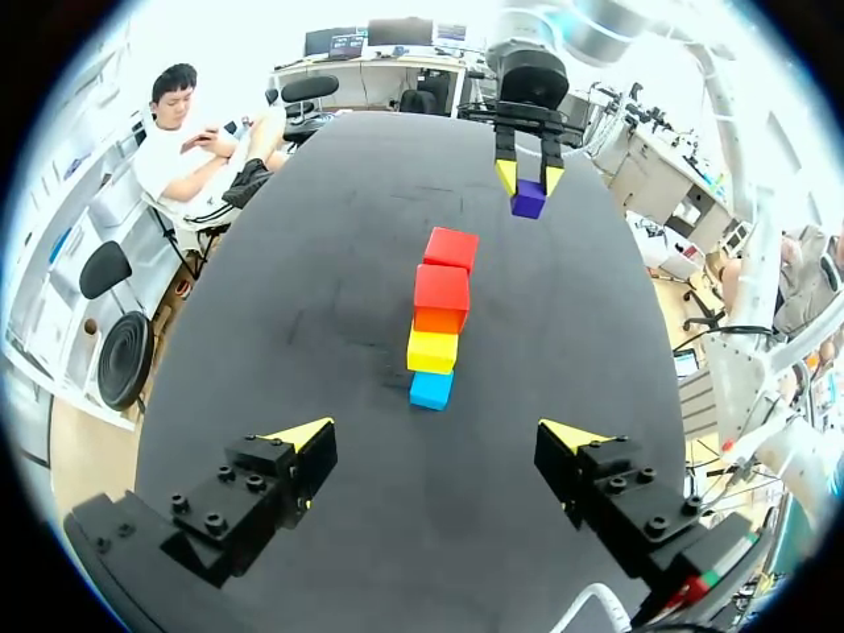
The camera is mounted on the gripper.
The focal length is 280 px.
Prompt: If a lamp at the camera lit two equally pale objects, which would get more light, the purple cube at pixel column 529, row 201 or the red cube at pixel column 452, row 247?
Response: the red cube

Prompt: In a depth map coloured red for near and blue for far, would the purple cube at pixel column 529, row 201 be bluer than the red cube at pixel column 452, row 247?
Response: yes

